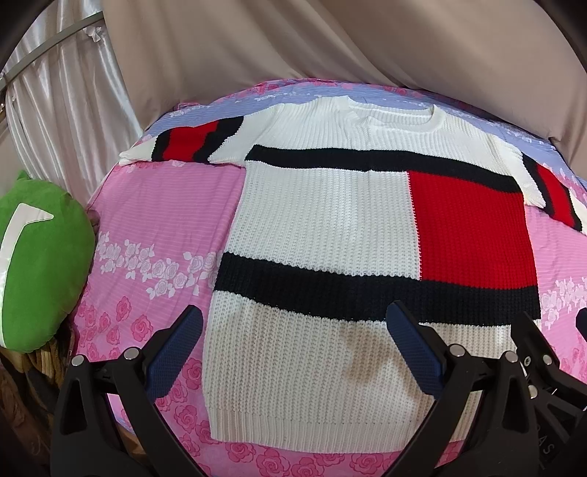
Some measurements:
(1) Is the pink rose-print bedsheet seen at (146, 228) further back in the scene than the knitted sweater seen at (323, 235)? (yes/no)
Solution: yes
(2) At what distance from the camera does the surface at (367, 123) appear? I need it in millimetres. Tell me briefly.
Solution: Depth: 352 millimeters.
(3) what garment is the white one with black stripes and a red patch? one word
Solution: Sweater
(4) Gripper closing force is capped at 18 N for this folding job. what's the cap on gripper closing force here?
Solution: 18 N
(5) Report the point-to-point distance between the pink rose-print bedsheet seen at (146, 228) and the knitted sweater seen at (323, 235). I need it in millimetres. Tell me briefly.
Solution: roughly 279 millimeters
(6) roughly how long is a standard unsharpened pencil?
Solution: about 19 cm
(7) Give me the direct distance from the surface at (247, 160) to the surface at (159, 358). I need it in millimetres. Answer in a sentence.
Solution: I'd say 318 millimeters.
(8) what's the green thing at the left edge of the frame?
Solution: a green cushion
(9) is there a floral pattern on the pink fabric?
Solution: Yes, the pink fabric has a floral pattern.
